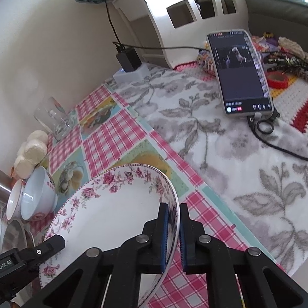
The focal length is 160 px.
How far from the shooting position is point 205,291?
106 millimetres

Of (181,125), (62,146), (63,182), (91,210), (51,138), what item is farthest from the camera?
(51,138)

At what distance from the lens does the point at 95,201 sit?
7.74 inches

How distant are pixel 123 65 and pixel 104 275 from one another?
1.524 ft

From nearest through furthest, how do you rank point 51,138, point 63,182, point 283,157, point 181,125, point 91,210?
point 283,157 → point 91,210 → point 181,125 → point 63,182 → point 51,138

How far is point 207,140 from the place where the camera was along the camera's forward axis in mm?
209

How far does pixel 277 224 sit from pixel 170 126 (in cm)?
20.4

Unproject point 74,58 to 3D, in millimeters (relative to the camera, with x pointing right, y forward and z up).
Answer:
(-310, 482, 366)

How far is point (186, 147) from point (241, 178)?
0.284ft

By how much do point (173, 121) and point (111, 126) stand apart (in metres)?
0.140

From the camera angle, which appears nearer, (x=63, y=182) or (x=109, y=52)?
(x=63, y=182)

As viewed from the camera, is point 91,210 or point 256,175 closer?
point 256,175

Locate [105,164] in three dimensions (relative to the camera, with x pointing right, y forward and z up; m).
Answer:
(-0.083, 0.266, -0.017)

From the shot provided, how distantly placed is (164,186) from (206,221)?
0.061m

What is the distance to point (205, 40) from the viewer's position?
36.9cm

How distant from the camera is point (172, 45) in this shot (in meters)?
0.339

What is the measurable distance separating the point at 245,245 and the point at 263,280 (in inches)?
3.92

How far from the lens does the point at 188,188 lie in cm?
18.2

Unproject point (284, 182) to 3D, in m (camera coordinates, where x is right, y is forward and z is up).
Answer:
(0.143, 0.133, -0.030)

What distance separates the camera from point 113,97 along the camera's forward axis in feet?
1.354

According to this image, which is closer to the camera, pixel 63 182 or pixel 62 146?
pixel 63 182

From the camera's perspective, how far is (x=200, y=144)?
0.210 metres

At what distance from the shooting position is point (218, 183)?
0.169 m
